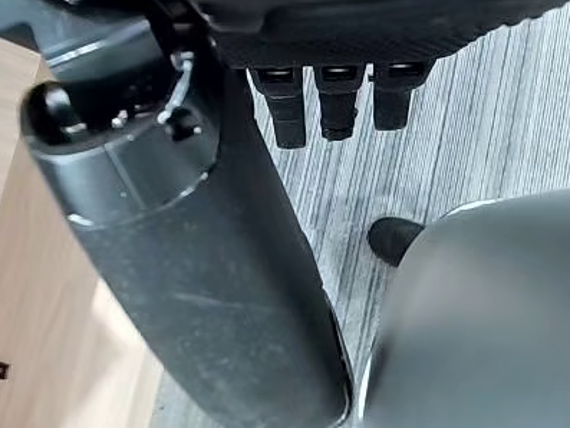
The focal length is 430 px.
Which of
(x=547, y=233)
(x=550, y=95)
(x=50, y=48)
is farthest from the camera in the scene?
(x=550, y=95)

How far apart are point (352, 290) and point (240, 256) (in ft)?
1.741

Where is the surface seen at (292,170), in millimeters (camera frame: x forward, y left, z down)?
(622, -10, -64)

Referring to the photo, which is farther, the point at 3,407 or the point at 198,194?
the point at 3,407

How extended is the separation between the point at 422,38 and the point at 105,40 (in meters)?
0.042

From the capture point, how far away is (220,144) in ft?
0.212

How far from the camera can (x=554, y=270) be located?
0.237ft

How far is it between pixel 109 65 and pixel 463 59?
23.38 inches

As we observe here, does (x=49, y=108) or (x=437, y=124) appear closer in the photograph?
(x=49, y=108)

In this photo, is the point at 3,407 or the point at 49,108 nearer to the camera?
the point at 49,108

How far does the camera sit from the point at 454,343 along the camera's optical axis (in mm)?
76

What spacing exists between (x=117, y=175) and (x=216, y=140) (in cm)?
1.5

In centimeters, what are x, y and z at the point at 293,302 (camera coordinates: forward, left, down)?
(8.0, -0.1, 1.6)

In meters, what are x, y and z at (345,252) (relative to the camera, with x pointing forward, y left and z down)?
(0.591, -0.081, 0.050)

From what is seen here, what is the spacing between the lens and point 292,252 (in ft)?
0.264

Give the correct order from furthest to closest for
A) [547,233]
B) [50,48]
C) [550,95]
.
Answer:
[550,95] > [547,233] > [50,48]

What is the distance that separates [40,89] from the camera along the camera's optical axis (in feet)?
0.201

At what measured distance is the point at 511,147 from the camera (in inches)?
21.04

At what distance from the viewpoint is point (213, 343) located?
7.8cm

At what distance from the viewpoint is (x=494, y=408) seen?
0.067m

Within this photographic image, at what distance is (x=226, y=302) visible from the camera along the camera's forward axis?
74 millimetres

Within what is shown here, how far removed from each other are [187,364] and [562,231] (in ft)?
0.233

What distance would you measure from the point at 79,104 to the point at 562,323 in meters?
0.076
